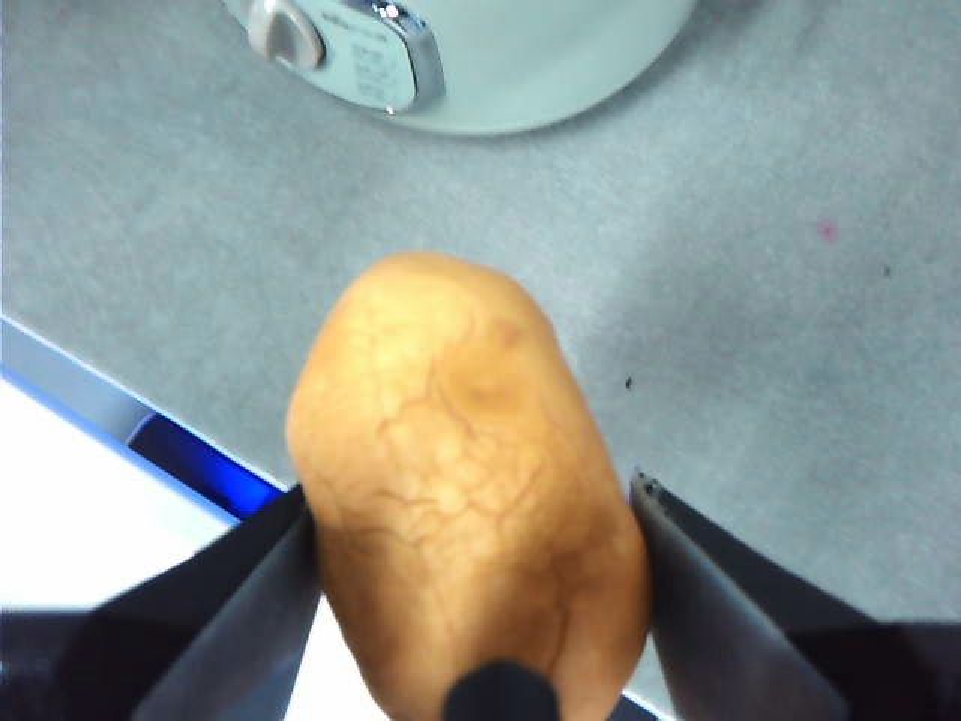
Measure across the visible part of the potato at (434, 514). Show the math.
Physical span: about 4.7 cm
Opposite edges: (320, 562), (603, 444)
Span in pixels = sqrt((603 - 320)^2 + (562 - 444)^2) = 307 px
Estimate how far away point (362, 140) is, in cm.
35.2
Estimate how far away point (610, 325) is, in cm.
34.6
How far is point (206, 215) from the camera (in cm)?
34.2
